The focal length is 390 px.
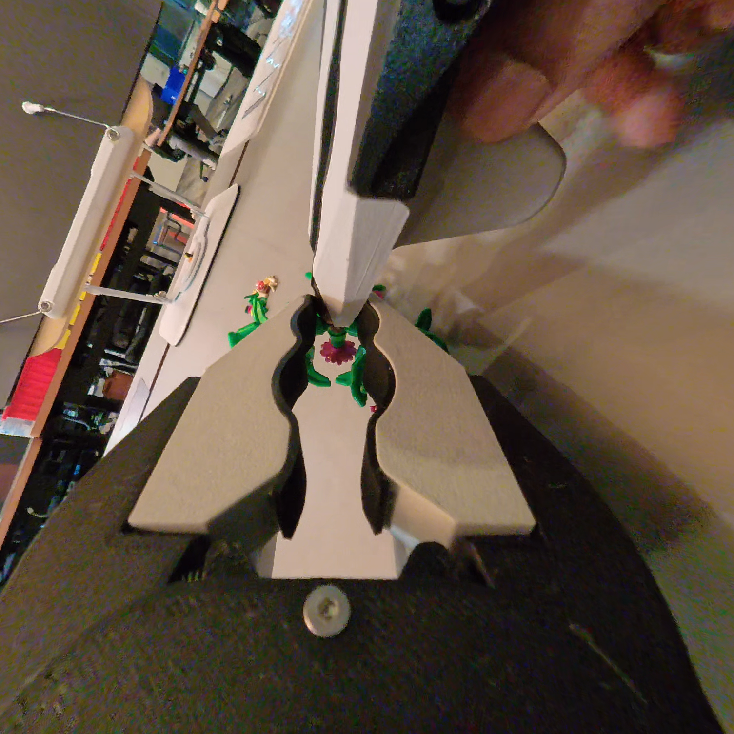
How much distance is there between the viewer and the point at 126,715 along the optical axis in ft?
0.14

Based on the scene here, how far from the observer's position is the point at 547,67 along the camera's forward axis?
0.07 metres

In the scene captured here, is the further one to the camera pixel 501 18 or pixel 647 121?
pixel 647 121

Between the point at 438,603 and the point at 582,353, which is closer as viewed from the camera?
the point at 438,603

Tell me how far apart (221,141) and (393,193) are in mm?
5433

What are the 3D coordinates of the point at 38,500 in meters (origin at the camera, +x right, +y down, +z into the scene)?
(-1.326, 0.529, 1.497)

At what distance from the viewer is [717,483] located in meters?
0.09

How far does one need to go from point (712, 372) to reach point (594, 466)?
0.108 feet

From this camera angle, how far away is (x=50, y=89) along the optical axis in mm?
345

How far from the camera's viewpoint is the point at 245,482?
7.1 centimetres

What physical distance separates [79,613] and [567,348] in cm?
12.4

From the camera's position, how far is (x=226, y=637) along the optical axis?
4.9 cm

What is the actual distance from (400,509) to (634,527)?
0.06 metres

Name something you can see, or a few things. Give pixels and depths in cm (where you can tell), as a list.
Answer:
- green toy plant stem (357,382)
- magenta flower (337,351): 14.8 cm

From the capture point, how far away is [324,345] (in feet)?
0.49

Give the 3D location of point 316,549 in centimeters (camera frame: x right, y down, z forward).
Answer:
(-2.4, 7.8, 17.5)

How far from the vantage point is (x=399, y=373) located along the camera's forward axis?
0.10 meters

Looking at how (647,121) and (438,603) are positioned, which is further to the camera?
(647,121)
